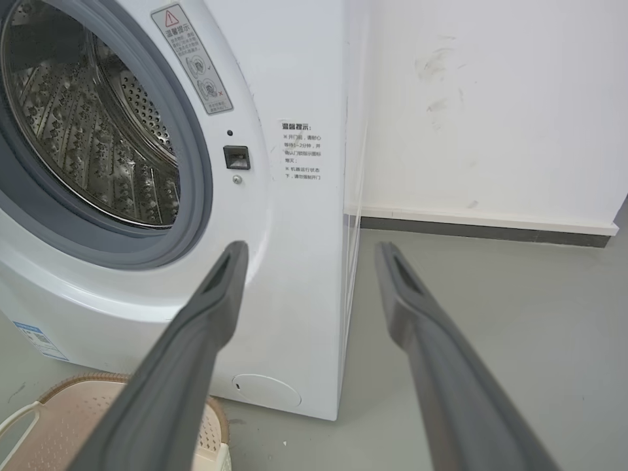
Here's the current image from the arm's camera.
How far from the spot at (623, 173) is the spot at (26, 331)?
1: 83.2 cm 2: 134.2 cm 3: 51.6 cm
2: 134.2 cm
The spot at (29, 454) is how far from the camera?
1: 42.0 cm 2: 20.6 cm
1: 42.0 cm
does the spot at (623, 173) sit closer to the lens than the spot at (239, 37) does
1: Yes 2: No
2: No
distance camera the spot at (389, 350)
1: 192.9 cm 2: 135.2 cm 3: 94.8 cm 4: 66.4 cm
4: 66.4 cm
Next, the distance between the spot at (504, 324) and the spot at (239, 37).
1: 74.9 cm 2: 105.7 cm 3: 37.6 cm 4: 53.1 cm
1: 74.9 cm
